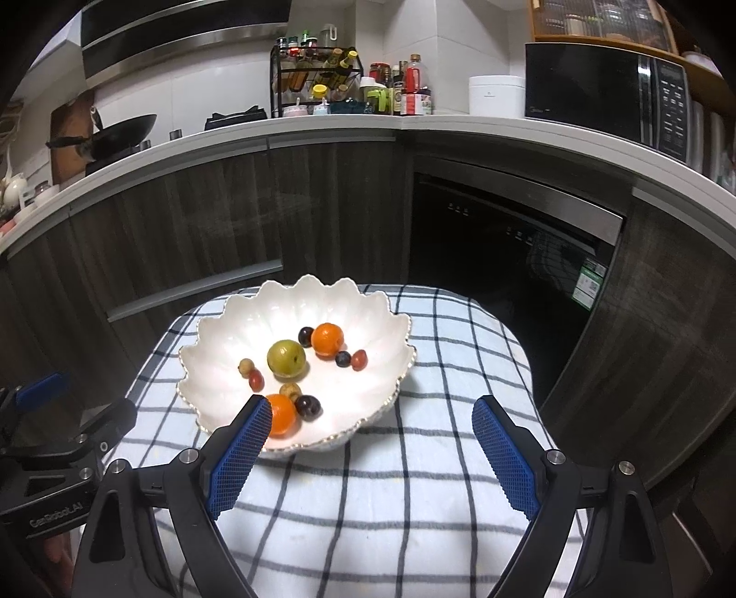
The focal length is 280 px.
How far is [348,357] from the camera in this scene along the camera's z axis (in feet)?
1.187

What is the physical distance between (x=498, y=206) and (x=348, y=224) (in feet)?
1.435

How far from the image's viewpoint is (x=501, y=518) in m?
0.195

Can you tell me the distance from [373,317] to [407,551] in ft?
0.958

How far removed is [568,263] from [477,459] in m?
0.378

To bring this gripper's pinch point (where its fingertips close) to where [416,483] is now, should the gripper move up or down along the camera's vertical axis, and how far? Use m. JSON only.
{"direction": "down", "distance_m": 0.125}

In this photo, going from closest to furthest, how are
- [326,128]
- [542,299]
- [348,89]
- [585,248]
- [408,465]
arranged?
[408,465] < [585,248] < [542,299] < [326,128] < [348,89]

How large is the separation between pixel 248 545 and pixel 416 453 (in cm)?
19.5

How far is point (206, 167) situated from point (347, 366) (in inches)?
23.31

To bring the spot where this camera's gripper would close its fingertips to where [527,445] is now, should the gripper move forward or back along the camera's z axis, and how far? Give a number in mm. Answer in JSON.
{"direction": "back", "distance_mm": 55}

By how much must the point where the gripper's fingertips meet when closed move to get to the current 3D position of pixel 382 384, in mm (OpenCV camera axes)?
(11, 41, 193)

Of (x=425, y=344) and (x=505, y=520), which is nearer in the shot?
(x=505, y=520)

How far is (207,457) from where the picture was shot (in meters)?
0.068

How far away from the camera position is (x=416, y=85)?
66.9 cm

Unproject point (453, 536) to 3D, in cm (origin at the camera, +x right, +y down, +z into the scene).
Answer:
(7.2, 19.5, 19.0)

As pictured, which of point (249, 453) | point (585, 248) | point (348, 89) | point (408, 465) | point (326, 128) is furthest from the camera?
point (348, 89)

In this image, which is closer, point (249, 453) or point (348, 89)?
point (249, 453)

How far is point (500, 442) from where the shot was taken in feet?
0.271

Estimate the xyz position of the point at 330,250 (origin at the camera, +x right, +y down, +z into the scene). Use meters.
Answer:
(-0.126, -0.199, 0.825)

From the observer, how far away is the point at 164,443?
0.819 ft

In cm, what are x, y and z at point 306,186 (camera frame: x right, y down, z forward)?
(-17.5, -34.8, 68.4)

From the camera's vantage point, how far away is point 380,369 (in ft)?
1.137

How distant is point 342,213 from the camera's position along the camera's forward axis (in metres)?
0.774

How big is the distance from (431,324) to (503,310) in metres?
0.274

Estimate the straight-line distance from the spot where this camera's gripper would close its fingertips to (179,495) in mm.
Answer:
95

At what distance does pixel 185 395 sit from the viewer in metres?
0.243

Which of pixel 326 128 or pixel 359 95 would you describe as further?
pixel 359 95
